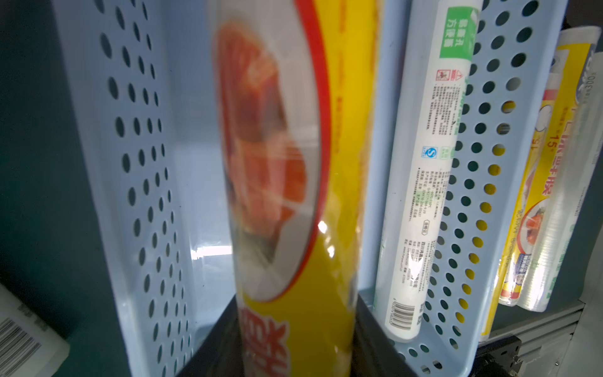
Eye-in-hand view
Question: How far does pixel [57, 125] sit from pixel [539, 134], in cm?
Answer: approx. 40.7 centimeters

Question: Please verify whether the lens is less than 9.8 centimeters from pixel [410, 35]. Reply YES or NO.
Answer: NO

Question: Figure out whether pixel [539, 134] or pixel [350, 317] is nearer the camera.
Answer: pixel [350, 317]

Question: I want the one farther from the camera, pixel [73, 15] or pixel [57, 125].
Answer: pixel [57, 125]

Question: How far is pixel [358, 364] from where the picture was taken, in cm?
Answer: approx. 6.8 centimeters

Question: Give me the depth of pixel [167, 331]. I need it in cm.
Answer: approx. 14.3 centimeters

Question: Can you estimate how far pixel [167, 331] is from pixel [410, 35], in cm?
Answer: approx. 26.9 centimeters

